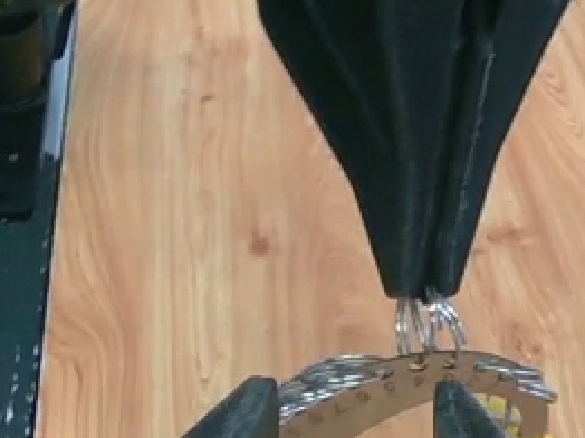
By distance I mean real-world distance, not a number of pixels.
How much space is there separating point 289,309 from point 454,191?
32.6 centimetres

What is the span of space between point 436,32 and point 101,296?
356 millimetres

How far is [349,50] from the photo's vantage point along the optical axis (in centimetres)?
18.5

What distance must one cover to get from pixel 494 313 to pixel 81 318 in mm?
242

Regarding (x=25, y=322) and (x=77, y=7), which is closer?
(x=25, y=322)

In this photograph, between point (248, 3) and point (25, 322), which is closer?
point (25, 322)

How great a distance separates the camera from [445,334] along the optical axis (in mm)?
233

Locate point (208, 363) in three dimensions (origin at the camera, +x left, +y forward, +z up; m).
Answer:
(0.043, 0.464, -0.077)

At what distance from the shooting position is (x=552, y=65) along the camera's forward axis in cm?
72.6

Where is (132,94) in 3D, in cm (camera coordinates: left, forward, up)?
(10.3, 59.4, 8.0)

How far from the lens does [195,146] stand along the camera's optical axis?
1.880ft

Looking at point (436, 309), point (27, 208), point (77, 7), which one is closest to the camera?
point (436, 309)

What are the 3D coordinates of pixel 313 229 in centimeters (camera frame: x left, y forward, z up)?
(-1.4, 54.4, -0.7)

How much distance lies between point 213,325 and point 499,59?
0.339m

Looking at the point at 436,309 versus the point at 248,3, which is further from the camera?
the point at 248,3

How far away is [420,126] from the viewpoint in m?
0.169

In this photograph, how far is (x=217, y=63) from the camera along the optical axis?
635 millimetres

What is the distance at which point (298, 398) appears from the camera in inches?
7.84

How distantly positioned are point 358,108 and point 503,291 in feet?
1.225

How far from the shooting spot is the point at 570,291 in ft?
1.811

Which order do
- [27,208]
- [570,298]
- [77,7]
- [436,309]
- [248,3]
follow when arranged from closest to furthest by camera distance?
[436,309]
[27,208]
[570,298]
[77,7]
[248,3]

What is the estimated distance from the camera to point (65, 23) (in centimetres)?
59.3

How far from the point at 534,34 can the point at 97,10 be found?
530 mm
